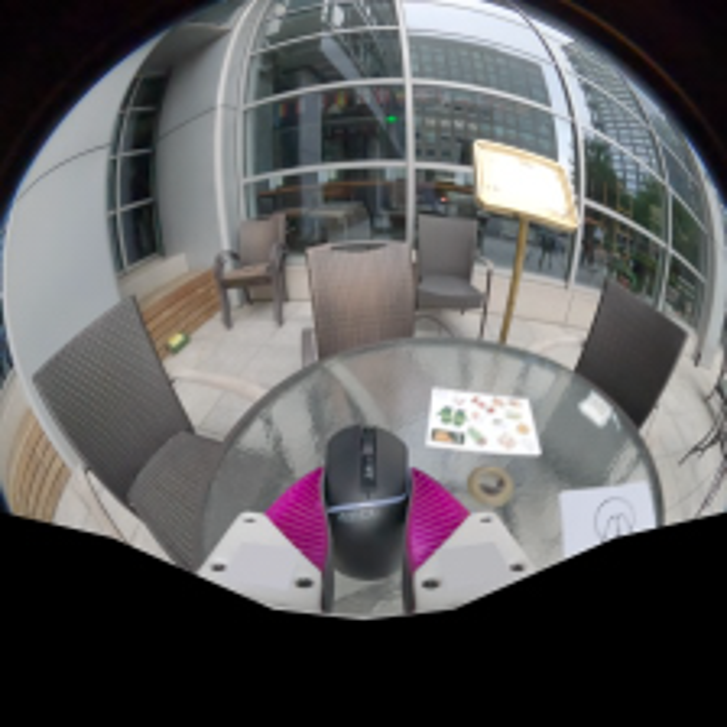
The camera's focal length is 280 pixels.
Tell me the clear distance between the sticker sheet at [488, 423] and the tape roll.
about 42 mm
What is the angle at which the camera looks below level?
about 35 degrees
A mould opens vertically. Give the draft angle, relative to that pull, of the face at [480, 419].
about 89 degrees
